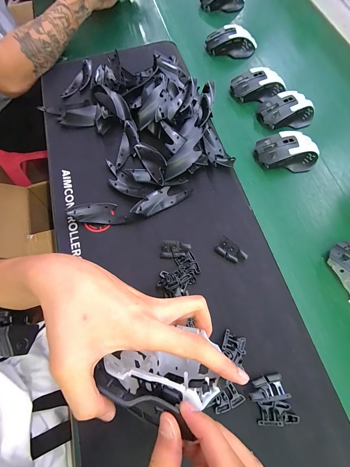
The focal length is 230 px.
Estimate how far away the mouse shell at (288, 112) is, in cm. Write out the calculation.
Opposite edges: (256, 113), (314, 112)
Actual span ≈ 11.2 cm
Apparent span = √((314 - 256)² + (113 - 112)²) = 58 px
Distance = focal length · actual span / apparent span = 230 · 11.2 / 58 = 44.4 cm
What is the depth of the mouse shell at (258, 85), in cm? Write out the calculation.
Opposite edges: (232, 97), (277, 74)
Actual span ≈ 10.4 cm
Apparent span = √((277 - 232)² + (97 - 74)²) = 51 px
Distance = focal length · actual span / apparent span = 230 · 10.4 / 51 = 46.9 cm
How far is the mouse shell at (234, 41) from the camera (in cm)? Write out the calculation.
Opposite edges: (205, 43), (256, 43)
Actual span ≈ 11.8 cm
Apparent span = 256 - 205 = 51 px
Distance = focal length · actual span / apparent span = 230 · 11.8 / 51 = 53.2 cm
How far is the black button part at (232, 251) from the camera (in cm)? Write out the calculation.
Opposite edges: (221, 239), (246, 259)
Actual span ≈ 4.6 cm
Apparent span = √((246 - 221)² + (259 - 239)²) = 32 px
Distance = focal length · actual span / apparent span = 230 · 4.6 / 32 = 33.1 cm
